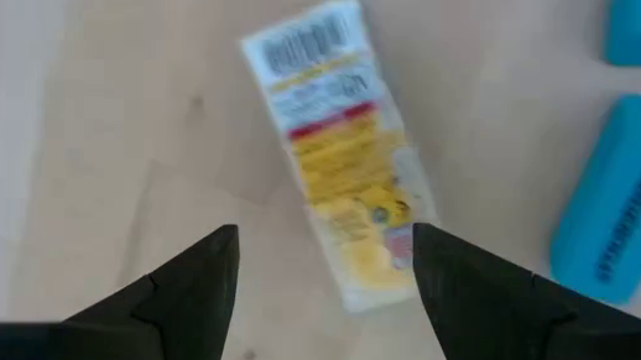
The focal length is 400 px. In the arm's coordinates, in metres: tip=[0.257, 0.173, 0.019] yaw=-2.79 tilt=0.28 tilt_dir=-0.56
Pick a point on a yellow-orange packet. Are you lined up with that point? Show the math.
Yellow-orange packet: pixel (338, 152)
Where the gripper would land: (327, 220)
Offset right in the image ≈ 0.004 m
Offset up in the image ≈ 0.022 m
Image right, in the arm's axes = (cos(yaw), sin(yaw)) = (cos(-2.79), sin(-2.79)) = (-0.939, -0.344)
Image up, in the arm's axes = (-sin(yaw), cos(yaw)) = (0.344, -0.939)
Move = offset right · image right + offset up · image up = 0.004 · (-0.939, -0.344) + 0.022 · (0.344, -0.939) = (0.004, -0.022) m
Goal = tip + move = (0.257, 0.173) + (0.004, -0.022) = (0.261, 0.151) m
Distance to move = √(0.004² + (-0.022)²) = 0.022 m
Lined up (within 0.02 m)? 0.022 ≥ 0.02, so no
